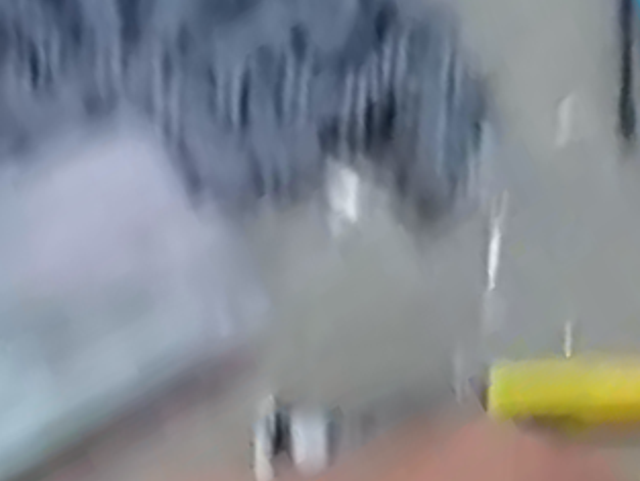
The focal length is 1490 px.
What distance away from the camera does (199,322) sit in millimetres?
414

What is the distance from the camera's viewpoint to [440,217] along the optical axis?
1.460 ft

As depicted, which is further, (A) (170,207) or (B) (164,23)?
(B) (164,23)

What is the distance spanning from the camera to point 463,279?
43.4 cm

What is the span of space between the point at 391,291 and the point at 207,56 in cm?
10.1

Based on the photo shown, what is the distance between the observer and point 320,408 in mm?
395

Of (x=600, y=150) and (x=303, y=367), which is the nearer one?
(x=303, y=367)

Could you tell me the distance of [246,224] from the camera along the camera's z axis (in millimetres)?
435

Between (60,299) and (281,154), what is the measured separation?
0.079m

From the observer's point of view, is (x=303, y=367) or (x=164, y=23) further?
(x=164, y=23)

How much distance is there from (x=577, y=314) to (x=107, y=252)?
0.136m

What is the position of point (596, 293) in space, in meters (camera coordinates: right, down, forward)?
(0.081, 0.016, 0.435)

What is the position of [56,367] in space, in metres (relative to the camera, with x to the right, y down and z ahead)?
(-0.071, 0.034, 0.408)

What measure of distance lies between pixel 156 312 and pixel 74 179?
5.4cm

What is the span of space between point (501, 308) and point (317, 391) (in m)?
0.064

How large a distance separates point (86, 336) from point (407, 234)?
0.097 m

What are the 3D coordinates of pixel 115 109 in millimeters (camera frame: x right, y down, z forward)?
(-61, -39, 458)

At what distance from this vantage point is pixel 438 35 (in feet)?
1.568

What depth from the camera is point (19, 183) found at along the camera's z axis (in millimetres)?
442

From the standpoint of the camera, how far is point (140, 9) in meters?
0.482

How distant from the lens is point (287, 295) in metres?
0.419
